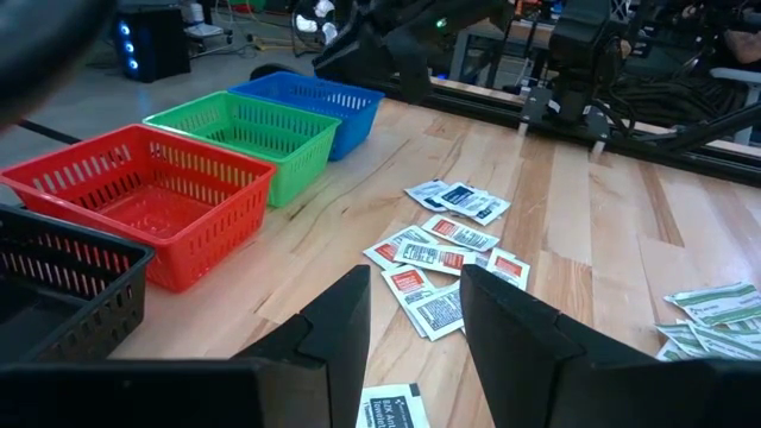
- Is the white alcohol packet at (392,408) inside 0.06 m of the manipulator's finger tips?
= no
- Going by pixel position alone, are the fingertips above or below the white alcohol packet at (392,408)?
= above
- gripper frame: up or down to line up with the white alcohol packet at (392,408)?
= down
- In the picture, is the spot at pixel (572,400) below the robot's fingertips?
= yes
